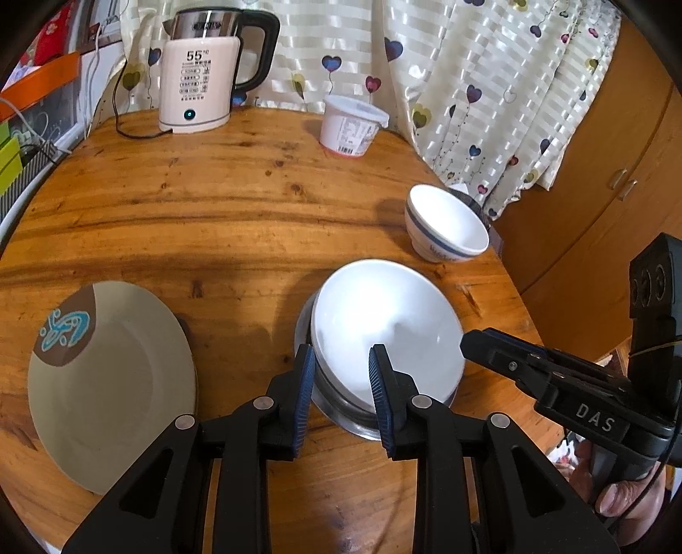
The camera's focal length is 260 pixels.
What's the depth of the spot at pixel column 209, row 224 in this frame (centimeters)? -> about 24.6 centimeters
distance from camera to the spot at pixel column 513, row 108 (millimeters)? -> about 574 millimeters
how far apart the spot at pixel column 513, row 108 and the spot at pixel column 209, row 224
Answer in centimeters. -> about 94.4 centimeters
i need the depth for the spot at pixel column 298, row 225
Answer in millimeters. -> about 282 millimeters
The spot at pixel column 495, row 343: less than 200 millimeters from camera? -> yep
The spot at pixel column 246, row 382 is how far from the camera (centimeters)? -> about 17.3 centimeters
